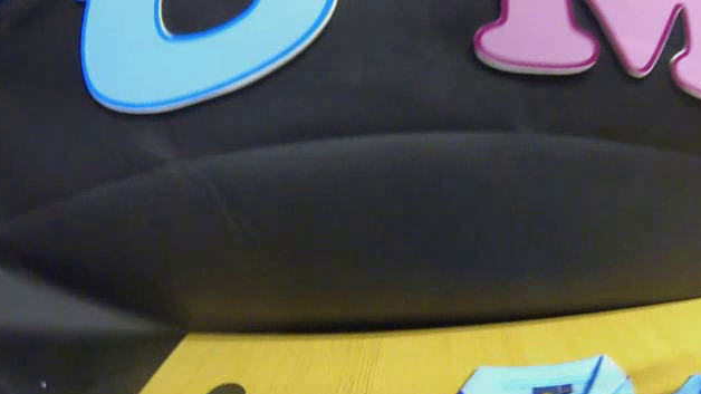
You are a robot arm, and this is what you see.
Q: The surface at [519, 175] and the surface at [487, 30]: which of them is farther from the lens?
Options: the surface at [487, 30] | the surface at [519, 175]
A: the surface at [519, 175]
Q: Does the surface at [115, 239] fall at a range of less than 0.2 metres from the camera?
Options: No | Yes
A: No
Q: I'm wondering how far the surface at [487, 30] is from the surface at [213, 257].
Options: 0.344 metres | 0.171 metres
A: 0.344 metres
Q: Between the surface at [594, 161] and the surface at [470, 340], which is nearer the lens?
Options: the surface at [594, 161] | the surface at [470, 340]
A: the surface at [594, 161]
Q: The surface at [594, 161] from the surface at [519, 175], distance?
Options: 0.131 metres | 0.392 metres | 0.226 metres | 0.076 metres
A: 0.076 metres
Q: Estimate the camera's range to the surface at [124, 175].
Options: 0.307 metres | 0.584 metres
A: 0.307 metres
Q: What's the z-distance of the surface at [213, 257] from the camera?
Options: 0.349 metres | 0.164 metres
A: 0.349 metres
